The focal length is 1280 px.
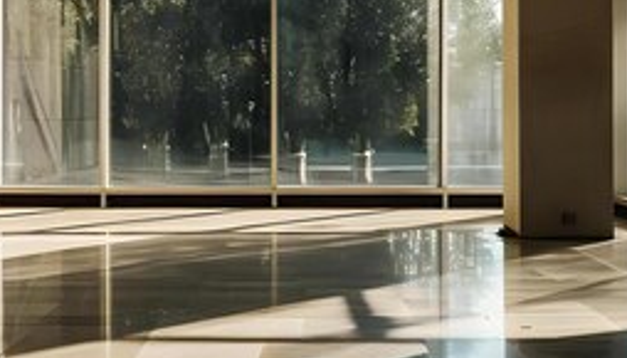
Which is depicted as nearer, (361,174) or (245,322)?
(245,322)

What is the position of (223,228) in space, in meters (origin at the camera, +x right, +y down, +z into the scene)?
(-0.97, 0.53, 13.83)

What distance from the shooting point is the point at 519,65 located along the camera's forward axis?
12611 millimetres

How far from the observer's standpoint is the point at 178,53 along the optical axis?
16.9 meters

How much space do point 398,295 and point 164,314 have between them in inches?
68.1

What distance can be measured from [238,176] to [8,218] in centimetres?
335

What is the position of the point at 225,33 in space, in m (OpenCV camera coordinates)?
(-1.17, -1.94, 16.92)

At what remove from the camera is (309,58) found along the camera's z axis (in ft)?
55.6

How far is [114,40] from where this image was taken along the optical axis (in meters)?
16.9

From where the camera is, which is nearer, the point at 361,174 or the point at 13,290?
the point at 13,290

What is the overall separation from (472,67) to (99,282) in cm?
866

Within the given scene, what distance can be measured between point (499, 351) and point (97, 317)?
2.53 meters

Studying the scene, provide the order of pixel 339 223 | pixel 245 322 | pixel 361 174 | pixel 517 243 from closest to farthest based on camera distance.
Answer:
pixel 245 322 → pixel 517 243 → pixel 339 223 → pixel 361 174

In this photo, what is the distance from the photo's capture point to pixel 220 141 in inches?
669

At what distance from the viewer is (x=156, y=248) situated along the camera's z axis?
464 inches

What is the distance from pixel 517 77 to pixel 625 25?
3140mm

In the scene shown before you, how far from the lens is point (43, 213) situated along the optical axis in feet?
51.3

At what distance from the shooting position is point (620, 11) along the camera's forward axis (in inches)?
603

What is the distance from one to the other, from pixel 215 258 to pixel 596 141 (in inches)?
162

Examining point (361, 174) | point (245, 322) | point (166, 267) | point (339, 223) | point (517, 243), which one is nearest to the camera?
point (245, 322)

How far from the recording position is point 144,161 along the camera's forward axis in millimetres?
16974

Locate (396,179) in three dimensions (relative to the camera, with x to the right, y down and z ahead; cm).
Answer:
(109, -1, 1698)
